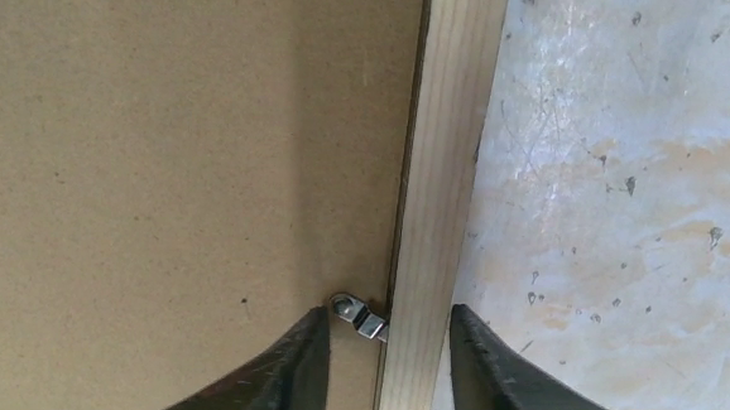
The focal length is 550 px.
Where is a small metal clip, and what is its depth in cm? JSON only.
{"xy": [350, 307], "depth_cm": 15.5}
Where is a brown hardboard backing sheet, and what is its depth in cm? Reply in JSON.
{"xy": [138, 101], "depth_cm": 12.9}
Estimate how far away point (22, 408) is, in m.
0.172
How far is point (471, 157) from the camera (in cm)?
13.1
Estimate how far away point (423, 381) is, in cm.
16.2
